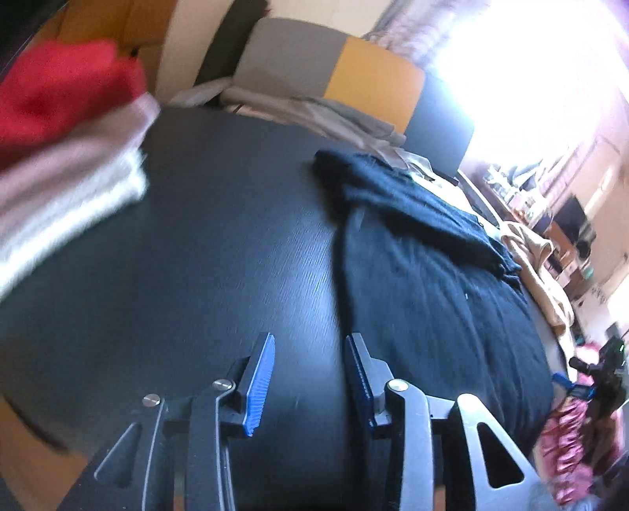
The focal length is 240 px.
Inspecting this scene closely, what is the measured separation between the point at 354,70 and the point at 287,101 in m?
0.334

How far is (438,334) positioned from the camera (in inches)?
7.52

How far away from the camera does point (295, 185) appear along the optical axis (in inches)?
11.00

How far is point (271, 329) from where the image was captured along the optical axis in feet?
0.511

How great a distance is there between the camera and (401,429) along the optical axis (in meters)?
0.055

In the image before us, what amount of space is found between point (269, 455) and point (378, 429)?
0.253 feet

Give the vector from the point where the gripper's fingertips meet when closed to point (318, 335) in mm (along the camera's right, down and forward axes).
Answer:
(6, 9, 34)

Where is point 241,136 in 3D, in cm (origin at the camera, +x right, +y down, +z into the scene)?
(-10.9, -21.6, 32.9)

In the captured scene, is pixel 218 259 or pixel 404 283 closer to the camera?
pixel 218 259

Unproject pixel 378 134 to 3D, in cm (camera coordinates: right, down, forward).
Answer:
(26.0, -52.5, 78.4)

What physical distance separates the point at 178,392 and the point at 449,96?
51.73 inches

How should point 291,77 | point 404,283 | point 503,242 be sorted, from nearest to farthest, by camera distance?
point 404,283 → point 503,242 → point 291,77

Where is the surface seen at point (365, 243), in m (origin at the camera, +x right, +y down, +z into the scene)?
(0.055, -0.028, 0.233)

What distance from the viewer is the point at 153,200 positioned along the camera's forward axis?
0.189m

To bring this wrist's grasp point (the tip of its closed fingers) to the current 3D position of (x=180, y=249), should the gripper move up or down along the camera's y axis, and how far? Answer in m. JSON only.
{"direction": "up", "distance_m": 0.053}

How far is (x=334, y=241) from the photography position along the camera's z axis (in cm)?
23.5

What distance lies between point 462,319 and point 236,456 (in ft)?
0.781

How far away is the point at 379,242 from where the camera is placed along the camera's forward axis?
0.795 ft

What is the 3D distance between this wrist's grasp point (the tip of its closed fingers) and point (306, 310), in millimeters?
45

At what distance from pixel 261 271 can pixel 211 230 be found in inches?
2.32

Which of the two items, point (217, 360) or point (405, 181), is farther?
point (405, 181)

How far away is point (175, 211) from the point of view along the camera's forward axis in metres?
0.190

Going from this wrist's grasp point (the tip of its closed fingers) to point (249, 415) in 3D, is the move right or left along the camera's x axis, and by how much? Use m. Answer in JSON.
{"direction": "left", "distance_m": 0.020}

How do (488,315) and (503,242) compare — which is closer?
(488,315)

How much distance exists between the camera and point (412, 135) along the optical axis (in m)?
0.874

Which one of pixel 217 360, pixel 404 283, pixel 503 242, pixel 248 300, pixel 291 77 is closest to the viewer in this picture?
pixel 217 360

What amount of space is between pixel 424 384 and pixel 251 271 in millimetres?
159
